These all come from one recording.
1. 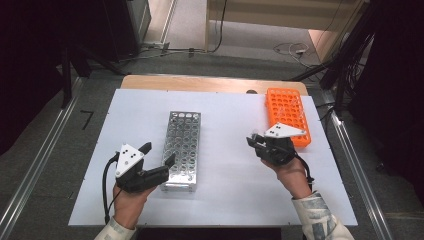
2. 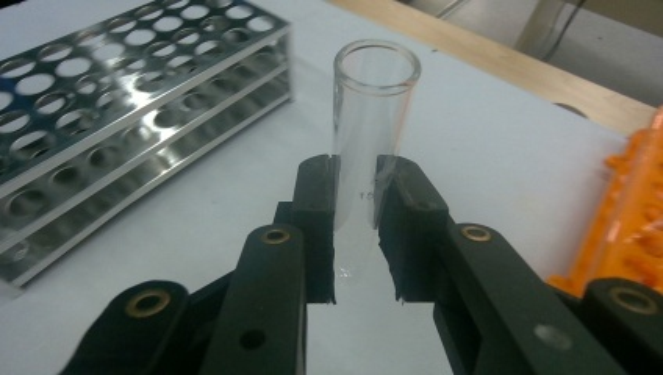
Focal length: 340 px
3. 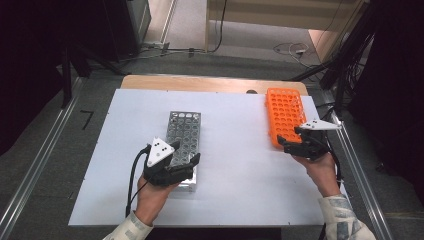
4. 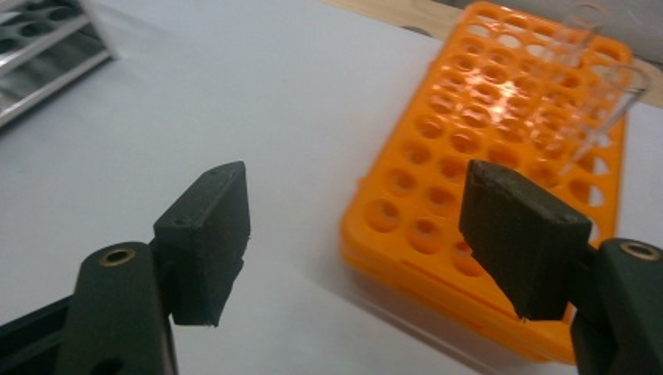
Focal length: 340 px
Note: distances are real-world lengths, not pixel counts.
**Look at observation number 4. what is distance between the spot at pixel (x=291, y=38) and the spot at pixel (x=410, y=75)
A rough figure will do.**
That's roughly 117 millimeters.

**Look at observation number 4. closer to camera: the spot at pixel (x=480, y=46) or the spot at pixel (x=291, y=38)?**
The spot at pixel (x=480, y=46) is nearer.

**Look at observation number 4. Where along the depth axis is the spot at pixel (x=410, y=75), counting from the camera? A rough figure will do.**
Roughly 296 millimeters from the viewpoint.

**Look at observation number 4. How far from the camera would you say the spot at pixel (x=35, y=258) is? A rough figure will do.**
Estimated at 198 millimeters.

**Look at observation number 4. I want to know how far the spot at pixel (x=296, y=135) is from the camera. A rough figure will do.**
It's 255 millimeters away.

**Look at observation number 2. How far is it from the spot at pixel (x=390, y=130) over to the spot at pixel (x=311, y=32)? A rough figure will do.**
My estimate is 347 millimeters.

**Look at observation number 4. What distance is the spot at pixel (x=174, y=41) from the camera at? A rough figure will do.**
I'd say 310 millimeters.

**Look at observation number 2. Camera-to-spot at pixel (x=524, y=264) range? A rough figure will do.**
64 millimeters, roughly.

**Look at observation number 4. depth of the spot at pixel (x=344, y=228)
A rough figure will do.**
The depth is 165 millimeters.

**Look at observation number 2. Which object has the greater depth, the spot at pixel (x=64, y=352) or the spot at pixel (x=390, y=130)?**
The spot at pixel (x=64, y=352), by depth.

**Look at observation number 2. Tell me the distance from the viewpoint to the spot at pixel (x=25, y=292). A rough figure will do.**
204 millimeters.

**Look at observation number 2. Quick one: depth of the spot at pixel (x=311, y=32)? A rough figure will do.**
Roughly 381 millimeters.

